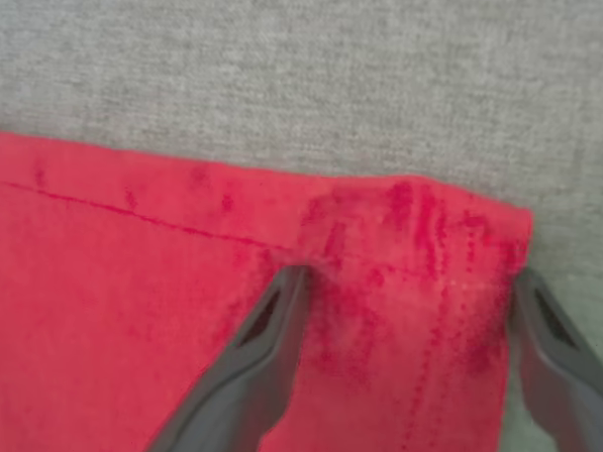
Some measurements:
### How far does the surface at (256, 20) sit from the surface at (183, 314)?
70 millimeters.

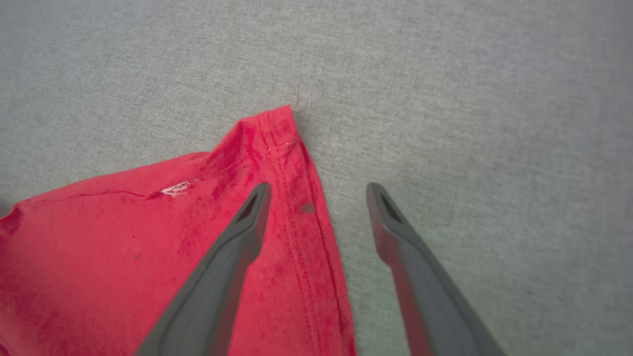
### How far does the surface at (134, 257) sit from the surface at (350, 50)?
186 millimeters.

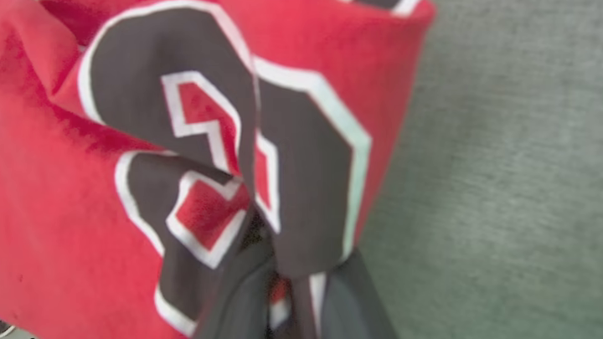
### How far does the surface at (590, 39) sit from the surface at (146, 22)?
102 millimeters.

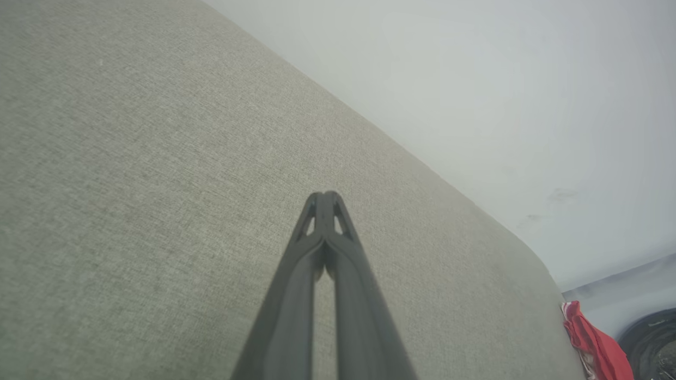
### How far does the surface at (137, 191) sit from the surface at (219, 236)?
57 millimeters.

